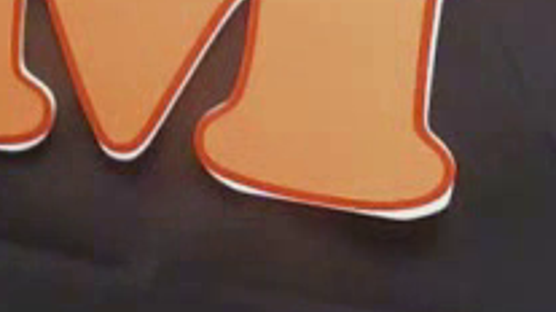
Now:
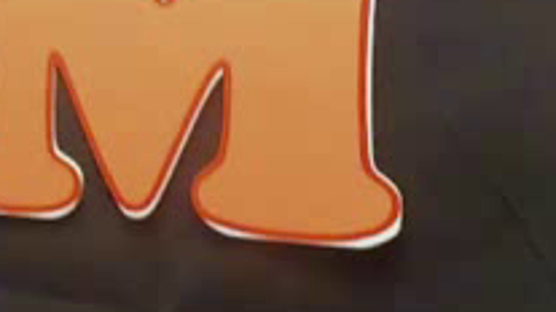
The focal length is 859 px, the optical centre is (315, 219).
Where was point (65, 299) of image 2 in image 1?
[21, 246]
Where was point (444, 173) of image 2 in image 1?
[507, 140]
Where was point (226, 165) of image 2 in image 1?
[243, 106]
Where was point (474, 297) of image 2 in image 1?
[512, 280]
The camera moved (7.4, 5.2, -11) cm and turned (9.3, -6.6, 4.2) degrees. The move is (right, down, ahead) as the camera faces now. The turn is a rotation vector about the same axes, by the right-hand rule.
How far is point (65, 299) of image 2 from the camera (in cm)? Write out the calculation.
Match in image 1: (21, 246)
Lens distortion: too large to triangulate
Estimated depth ≈ 67.5 cm
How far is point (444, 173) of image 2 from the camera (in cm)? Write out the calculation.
Match in image 1: (507, 140)
Lens distortion: too large to triangulate
Estimated depth ≈ 57.6 cm
